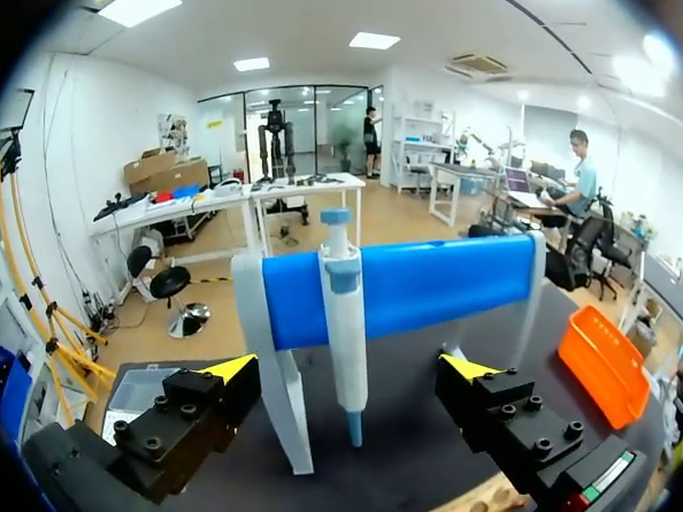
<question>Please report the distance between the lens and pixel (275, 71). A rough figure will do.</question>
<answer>approx. 4.0 meters</answer>
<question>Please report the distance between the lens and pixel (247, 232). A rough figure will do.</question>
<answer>approx. 1.6 meters</answer>
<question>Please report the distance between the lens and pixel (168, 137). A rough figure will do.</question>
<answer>approx. 2.9 meters</answer>
